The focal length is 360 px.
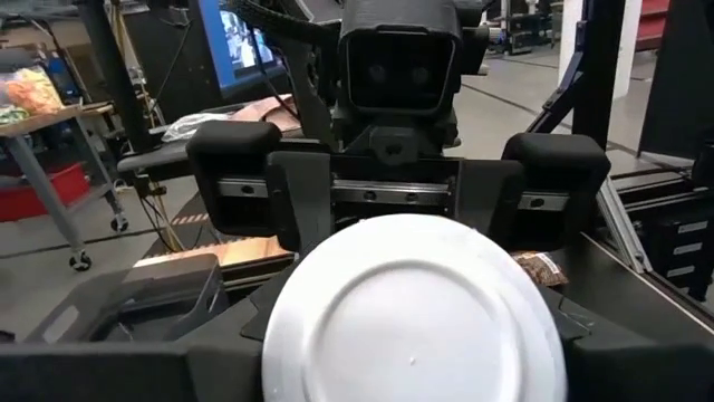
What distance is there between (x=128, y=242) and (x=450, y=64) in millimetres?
3219

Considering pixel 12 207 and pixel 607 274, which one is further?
pixel 12 207

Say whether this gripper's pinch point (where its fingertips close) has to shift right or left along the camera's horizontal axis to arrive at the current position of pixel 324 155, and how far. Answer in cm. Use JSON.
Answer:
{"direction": "left", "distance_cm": 2.5}

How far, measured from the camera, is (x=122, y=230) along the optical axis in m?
2.988

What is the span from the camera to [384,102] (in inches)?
6.53

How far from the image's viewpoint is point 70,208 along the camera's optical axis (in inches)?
100.06

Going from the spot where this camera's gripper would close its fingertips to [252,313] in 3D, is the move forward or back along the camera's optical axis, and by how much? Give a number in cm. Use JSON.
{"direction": "back", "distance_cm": 4.2}

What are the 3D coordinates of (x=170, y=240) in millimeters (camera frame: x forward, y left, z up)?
(1023, 541, -103)

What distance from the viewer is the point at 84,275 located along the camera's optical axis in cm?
243.1

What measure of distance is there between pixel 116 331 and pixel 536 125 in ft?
2.117

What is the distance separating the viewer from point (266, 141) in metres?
0.160

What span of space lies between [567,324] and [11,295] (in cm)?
332.4

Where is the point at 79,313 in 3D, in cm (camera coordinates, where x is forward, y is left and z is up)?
(46.6, 36.6, -14.2)

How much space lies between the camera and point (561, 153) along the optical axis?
154 mm

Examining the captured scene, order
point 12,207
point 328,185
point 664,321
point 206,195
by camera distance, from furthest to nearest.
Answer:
point 12,207, point 664,321, point 206,195, point 328,185

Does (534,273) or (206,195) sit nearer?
(206,195)

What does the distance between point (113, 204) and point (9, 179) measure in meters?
0.703

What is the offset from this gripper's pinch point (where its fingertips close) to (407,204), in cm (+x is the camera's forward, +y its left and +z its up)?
(6.5, -1.3, 1.9)

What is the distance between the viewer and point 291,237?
0.171 meters

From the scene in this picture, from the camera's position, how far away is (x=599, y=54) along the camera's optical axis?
43.7cm

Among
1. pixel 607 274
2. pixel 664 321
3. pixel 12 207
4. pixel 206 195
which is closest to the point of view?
pixel 206 195

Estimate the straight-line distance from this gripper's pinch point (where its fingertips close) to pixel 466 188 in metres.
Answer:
0.058

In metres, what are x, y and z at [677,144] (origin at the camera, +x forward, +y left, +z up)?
(2.197, -1.952, 0.367)

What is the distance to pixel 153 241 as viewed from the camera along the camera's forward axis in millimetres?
2706

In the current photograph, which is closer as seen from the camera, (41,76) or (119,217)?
(41,76)

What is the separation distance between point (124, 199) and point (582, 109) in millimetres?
4114

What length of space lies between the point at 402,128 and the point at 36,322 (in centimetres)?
274.6
